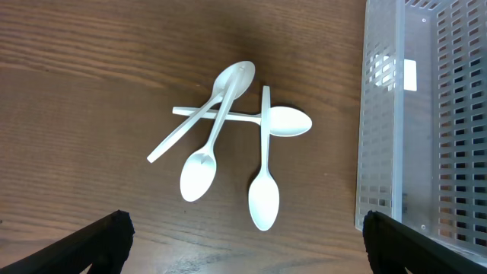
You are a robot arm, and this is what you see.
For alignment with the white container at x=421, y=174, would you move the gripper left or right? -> right
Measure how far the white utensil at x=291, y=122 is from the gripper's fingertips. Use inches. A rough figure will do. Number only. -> 9
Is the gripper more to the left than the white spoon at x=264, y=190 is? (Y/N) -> Y
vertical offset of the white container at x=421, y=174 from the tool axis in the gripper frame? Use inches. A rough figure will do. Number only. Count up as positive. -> -4
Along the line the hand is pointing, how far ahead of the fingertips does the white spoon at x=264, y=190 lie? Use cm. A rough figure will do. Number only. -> 16
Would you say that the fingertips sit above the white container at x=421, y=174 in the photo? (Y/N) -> N
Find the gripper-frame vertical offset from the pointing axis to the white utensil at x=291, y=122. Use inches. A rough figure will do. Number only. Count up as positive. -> -2
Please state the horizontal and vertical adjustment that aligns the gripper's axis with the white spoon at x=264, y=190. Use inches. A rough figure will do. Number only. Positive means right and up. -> 1, -4
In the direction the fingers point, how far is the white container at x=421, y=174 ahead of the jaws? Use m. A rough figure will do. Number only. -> 0.19
